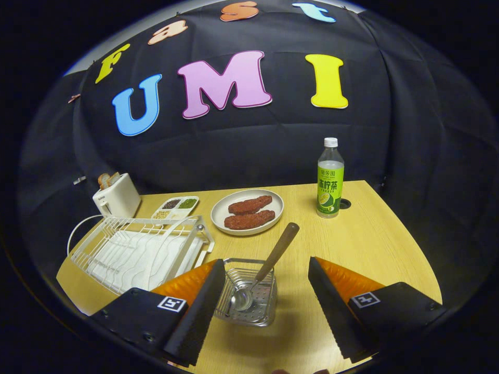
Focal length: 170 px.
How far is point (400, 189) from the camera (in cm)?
61.9
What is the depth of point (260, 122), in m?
0.574
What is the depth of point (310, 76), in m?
0.472
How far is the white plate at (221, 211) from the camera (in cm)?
46.8
